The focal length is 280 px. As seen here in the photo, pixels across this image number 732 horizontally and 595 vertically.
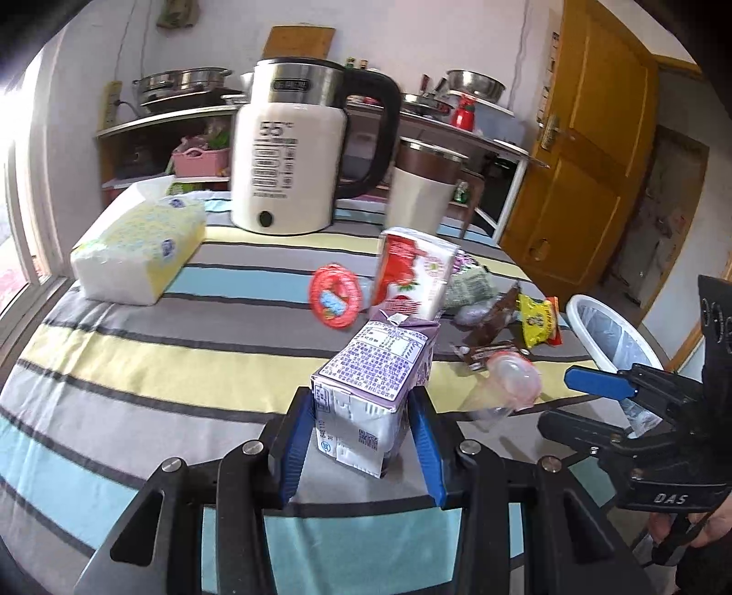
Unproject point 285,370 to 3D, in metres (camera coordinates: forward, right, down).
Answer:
(0.173, -0.049, 0.032)

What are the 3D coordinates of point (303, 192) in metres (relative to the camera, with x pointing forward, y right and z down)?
(0.298, -0.069, -0.147)

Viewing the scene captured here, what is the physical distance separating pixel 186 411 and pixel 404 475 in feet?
0.42

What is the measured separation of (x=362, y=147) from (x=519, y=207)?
0.75 metres

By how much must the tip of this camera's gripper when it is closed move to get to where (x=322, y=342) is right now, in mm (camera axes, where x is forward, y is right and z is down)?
(69, -29, -19)

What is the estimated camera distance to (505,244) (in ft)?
3.88

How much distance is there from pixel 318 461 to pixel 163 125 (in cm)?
130.6

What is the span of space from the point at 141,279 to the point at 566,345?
420 mm

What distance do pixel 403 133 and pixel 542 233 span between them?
0.84 m

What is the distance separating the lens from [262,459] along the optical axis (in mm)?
72

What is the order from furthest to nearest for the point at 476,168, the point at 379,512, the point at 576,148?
1. the point at 476,168
2. the point at 576,148
3. the point at 379,512

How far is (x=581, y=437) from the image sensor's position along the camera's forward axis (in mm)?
103

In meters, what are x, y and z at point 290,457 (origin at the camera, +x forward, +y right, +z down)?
(0.077, -0.022, 0.042)

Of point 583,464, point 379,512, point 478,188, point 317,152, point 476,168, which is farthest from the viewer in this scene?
point 476,168

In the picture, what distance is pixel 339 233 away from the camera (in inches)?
13.80

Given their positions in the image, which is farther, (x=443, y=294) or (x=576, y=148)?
(x=576, y=148)

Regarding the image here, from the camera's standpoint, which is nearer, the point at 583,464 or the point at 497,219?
the point at 583,464

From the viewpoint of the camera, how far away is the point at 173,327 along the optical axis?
0.18m

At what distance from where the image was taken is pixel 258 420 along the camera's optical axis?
142 mm

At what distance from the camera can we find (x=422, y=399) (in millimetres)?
105

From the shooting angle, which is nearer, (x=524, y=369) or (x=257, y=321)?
(x=524, y=369)

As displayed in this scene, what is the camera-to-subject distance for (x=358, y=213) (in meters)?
0.42

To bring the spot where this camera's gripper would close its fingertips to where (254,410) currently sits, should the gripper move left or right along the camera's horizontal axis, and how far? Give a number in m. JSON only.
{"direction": "left", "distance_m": 0.061}

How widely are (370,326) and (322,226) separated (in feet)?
0.84

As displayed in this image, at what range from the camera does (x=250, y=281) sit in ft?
0.78

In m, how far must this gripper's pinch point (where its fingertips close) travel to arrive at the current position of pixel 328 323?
0.09

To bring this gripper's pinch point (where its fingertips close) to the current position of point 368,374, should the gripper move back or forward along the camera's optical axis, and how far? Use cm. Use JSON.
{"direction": "back", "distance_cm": 2.2}
